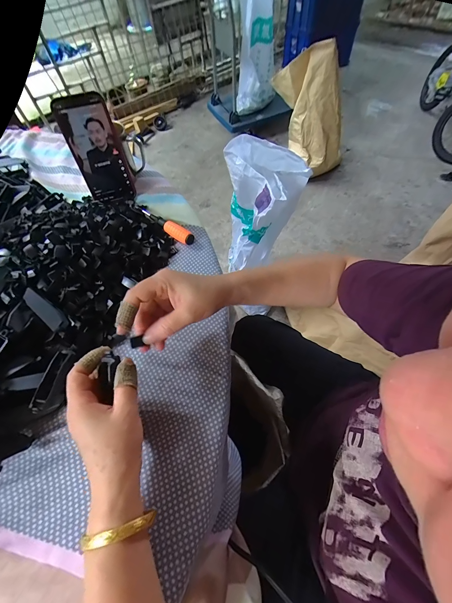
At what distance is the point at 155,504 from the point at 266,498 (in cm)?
27.4

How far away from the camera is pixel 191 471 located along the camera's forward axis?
26.7 centimetres

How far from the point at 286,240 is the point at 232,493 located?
1.371 m

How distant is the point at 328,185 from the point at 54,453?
193.7 cm

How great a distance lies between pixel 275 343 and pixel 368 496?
0.408 meters

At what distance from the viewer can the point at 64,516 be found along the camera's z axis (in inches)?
9.97

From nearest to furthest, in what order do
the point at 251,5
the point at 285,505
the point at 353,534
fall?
the point at 353,534 < the point at 285,505 < the point at 251,5

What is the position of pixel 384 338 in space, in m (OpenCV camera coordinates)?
(0.182, 0.043, 0.300)

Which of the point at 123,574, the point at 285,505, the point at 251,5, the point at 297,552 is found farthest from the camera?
the point at 251,5

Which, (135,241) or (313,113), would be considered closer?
(135,241)

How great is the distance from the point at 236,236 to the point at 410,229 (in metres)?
1.134

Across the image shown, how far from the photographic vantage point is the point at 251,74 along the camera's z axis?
188.6 cm

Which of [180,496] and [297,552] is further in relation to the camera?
[297,552]

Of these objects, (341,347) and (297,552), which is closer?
(297,552)

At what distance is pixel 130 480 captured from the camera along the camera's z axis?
214mm

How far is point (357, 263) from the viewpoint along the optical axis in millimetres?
346

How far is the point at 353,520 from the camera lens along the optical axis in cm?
24.0

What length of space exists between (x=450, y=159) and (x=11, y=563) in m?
2.712

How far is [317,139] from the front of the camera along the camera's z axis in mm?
1560

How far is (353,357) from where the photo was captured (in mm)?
951

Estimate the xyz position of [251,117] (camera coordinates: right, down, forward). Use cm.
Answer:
(20.2, -144.1, 204.6)

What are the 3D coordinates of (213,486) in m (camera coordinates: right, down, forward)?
(-0.013, 0.187, 0.265)

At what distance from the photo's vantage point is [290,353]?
2.100ft
